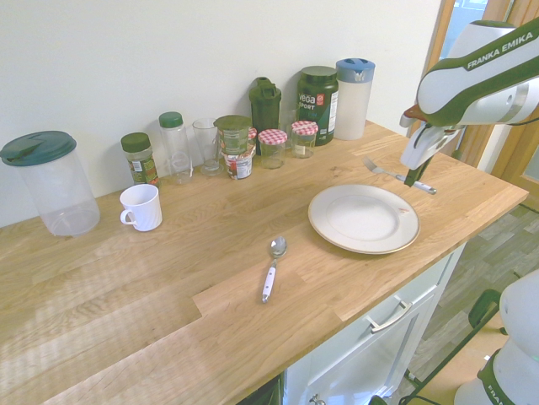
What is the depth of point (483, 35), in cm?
52.8
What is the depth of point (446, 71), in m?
0.488
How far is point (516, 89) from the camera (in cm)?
48.9
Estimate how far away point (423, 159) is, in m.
0.668
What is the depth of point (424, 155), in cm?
65.5
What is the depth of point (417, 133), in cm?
61.4
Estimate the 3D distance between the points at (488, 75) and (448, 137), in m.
0.290
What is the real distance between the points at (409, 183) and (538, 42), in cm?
42.4
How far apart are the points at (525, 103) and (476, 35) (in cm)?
13.5
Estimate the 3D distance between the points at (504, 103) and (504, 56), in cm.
10.8
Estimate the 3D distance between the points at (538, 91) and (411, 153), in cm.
20.7
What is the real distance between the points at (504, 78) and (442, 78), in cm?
9.1
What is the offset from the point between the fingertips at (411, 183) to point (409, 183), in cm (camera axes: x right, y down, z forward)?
-0.9, 0.1, -1.1
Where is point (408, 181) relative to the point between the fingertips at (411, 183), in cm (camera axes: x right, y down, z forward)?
-1.1, -0.3, -1.2
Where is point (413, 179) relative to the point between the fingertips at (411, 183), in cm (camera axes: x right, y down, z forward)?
-0.6, -0.8, -2.8
